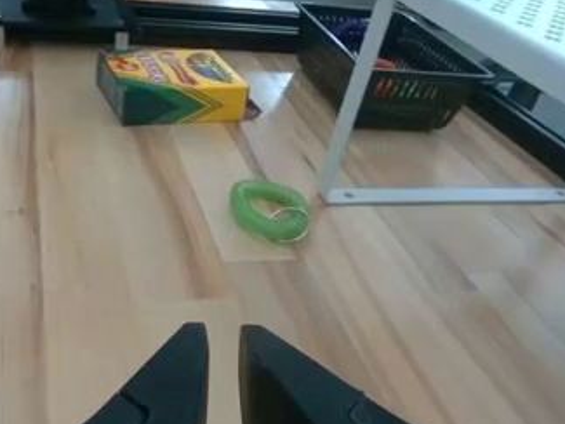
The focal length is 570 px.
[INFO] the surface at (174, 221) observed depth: 0.313 m
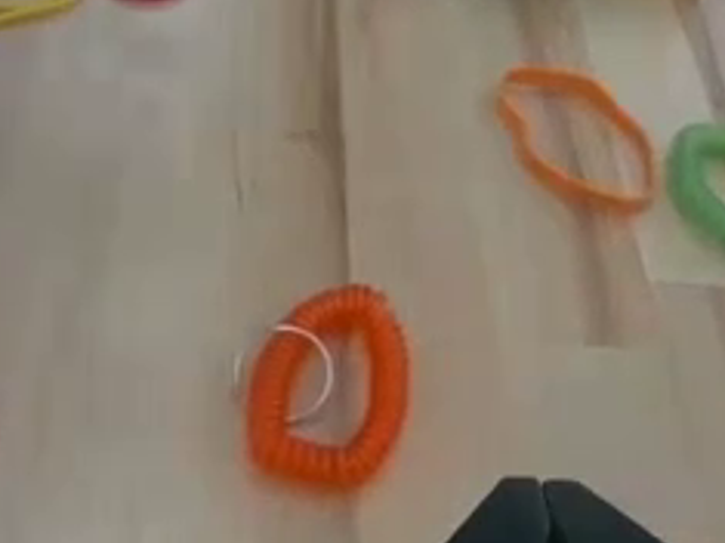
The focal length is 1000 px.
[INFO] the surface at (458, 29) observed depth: 0.365 m
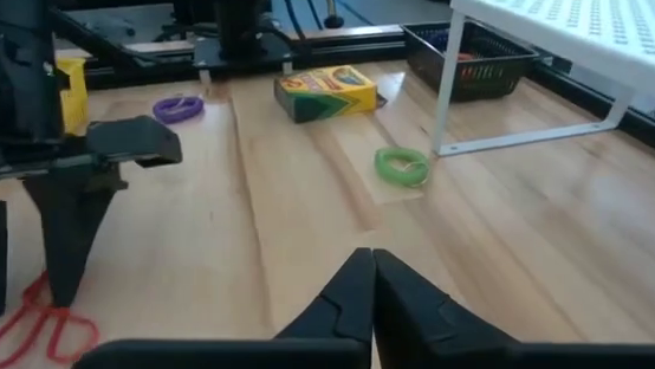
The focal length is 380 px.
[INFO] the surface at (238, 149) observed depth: 0.369 m
